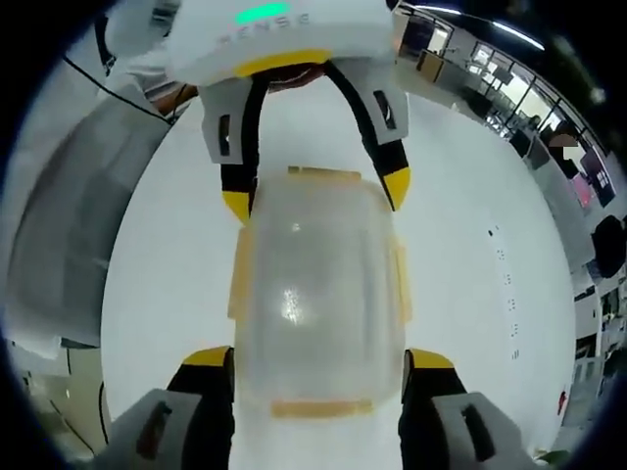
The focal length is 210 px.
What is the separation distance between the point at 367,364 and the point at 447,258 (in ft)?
0.535

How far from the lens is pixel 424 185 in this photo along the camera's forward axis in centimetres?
26.4

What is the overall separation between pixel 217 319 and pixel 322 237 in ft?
0.415

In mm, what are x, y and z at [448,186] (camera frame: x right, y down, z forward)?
(215, -103, 272)

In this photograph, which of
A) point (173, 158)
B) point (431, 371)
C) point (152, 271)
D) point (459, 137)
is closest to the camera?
point (431, 371)

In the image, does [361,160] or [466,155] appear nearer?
[361,160]

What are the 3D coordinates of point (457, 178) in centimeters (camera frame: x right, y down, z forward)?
(25.0, -12.7, 28.5)

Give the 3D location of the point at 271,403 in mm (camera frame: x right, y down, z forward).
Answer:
(-35, 124, 130)

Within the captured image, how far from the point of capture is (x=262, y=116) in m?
0.304

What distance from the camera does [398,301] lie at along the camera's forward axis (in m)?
0.170

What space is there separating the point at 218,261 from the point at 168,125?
0.364m

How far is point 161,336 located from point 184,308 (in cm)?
4.5

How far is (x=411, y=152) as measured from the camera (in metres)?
0.295

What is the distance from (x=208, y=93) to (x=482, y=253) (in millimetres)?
351

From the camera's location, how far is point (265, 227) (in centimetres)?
17.0

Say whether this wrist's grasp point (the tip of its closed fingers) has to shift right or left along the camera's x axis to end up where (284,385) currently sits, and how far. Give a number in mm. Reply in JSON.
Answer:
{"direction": "left", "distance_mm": 35}

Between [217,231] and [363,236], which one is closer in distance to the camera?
[363,236]

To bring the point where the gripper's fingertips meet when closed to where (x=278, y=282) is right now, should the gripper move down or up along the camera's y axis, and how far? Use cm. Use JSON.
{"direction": "up", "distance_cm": 3.0}

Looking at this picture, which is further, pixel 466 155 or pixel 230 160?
pixel 466 155

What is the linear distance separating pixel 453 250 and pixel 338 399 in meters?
0.220

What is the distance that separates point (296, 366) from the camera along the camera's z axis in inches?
5.58

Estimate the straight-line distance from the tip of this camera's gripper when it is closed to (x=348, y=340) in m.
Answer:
0.033

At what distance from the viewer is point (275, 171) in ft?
0.808

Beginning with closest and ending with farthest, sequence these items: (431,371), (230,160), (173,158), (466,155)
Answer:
(431,371)
(230,160)
(173,158)
(466,155)

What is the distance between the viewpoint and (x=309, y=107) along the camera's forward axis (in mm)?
324

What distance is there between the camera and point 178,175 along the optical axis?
0.239m

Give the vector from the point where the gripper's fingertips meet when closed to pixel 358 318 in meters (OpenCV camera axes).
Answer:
(0.023, 0.000, 0.030)
